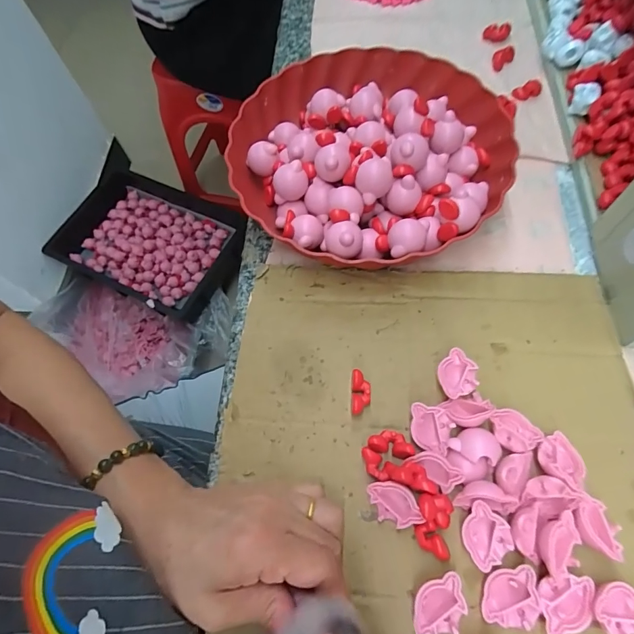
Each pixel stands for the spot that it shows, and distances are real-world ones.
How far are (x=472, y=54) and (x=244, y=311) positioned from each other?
1.429ft

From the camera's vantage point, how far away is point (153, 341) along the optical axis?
1098 mm

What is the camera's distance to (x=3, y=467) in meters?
0.17

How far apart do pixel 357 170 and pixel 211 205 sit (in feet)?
3.01

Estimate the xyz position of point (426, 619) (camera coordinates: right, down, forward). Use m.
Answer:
(0.064, 0.175, 0.231)

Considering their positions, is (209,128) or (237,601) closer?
(237,601)

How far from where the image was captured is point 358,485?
276 millimetres

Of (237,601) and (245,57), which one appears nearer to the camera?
(237,601)

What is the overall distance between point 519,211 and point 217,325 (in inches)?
33.18

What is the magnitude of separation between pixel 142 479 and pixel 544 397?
28.2cm

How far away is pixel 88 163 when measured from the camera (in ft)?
4.67

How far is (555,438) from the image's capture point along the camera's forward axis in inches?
10.60

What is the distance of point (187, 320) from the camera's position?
1049 millimetres

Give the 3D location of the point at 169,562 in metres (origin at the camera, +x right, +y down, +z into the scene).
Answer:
(-0.078, 0.130, 0.213)

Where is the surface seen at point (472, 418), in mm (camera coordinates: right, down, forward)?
(104, 68, 267)

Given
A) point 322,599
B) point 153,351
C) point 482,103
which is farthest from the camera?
point 153,351

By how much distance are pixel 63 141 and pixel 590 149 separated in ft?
5.06

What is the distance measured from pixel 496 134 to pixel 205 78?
2.339ft

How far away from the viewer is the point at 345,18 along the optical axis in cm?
52.6

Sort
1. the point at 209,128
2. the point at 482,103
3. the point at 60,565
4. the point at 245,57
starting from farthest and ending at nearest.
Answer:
the point at 209,128 → the point at 245,57 → the point at 482,103 → the point at 60,565

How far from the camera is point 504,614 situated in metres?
0.23

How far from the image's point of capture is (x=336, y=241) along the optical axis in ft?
0.98
